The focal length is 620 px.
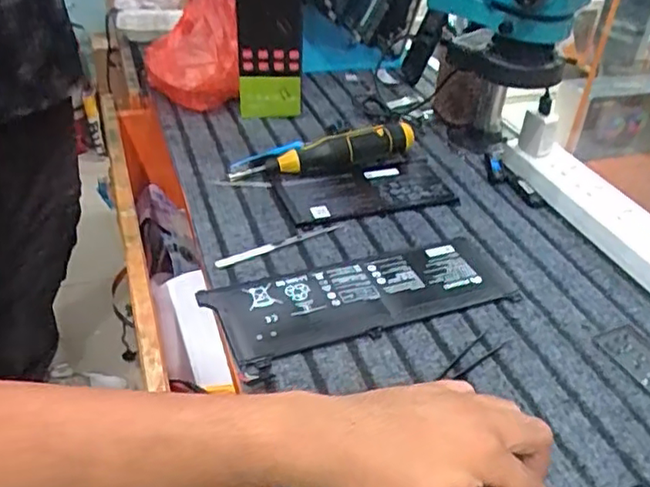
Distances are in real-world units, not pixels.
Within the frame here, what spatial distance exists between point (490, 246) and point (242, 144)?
0.34 meters

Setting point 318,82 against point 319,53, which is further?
point 319,53

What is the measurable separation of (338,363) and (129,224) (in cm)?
27.0

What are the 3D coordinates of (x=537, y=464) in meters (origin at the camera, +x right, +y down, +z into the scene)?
(0.124, 0.129, 0.358)

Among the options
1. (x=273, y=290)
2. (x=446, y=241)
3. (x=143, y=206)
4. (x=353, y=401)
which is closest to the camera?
(x=353, y=401)

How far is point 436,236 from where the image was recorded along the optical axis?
0.61 m

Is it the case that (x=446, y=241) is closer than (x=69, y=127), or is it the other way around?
(x=446, y=241)

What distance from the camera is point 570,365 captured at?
19.03 inches

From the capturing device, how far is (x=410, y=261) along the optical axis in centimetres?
57.4

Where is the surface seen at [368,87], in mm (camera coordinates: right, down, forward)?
(65, -235, 928)

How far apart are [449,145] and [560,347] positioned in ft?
1.15

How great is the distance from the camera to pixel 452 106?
2.640 ft

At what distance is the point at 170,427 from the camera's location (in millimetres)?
317

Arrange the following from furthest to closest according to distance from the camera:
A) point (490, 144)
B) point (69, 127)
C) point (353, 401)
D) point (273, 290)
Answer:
1. point (69, 127)
2. point (490, 144)
3. point (273, 290)
4. point (353, 401)

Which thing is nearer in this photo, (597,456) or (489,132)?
(597,456)

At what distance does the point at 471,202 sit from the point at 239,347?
1.074ft

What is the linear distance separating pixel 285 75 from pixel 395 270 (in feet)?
1.15

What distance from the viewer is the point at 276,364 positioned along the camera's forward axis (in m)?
0.46

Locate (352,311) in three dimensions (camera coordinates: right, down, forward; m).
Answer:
(0.023, 0.056, 0.509)

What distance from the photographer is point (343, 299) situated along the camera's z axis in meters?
0.52

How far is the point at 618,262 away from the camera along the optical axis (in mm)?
595

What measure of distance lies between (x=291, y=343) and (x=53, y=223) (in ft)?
2.27

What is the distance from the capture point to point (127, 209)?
61.9cm
